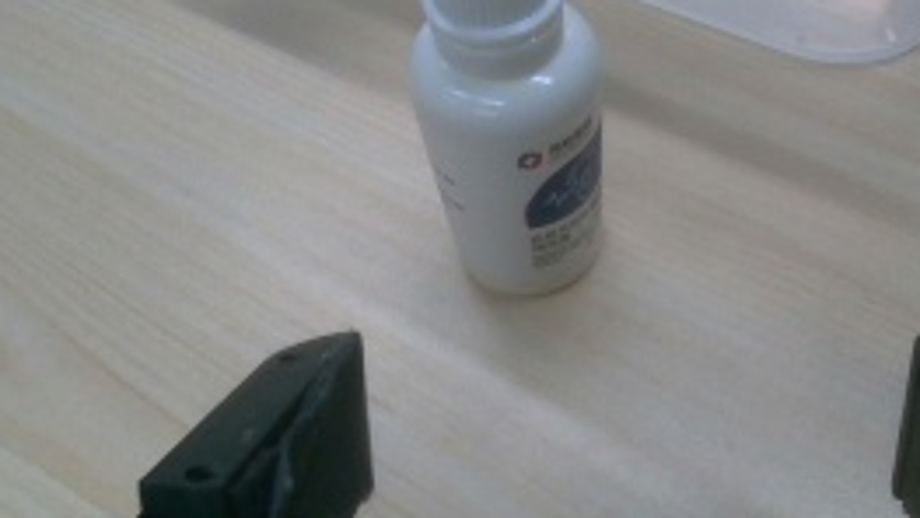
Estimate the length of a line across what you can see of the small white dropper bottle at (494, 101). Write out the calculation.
True span ≈ 2.8 cm
Opposite edges: (414, 101), (599, 101)
Apparent span = 599 − 414 = 185 px
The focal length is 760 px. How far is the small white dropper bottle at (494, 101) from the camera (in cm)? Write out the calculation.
Depth = focal length × true span / apparent span = 760 × 2.8 / 185 = 11.5 cm
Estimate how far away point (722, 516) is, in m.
0.13
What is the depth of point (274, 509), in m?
0.07
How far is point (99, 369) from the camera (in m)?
0.15
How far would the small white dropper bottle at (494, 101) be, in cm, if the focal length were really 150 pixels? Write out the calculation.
Depth = focal length × true span / apparent span = 150 × 2.8 / 185 = 2.3 cm
